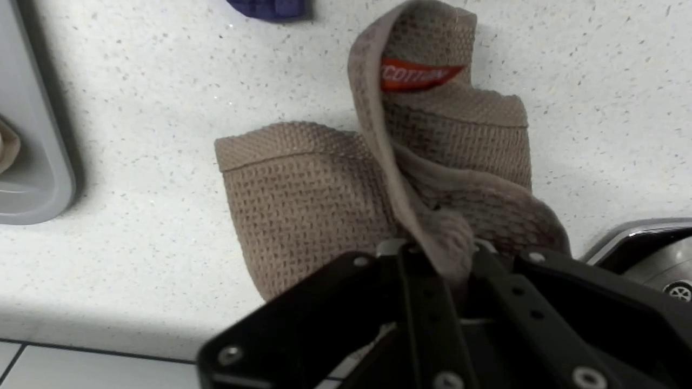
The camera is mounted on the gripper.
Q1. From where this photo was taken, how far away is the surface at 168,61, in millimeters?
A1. 240 millimeters

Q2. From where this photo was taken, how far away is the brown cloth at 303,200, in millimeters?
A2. 161 millimeters

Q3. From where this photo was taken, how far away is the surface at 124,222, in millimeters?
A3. 321 millimeters

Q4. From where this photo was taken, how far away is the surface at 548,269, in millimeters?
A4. 113 millimeters

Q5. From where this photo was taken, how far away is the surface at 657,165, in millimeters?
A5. 298 millimeters

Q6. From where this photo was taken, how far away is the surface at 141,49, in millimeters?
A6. 235 millimeters

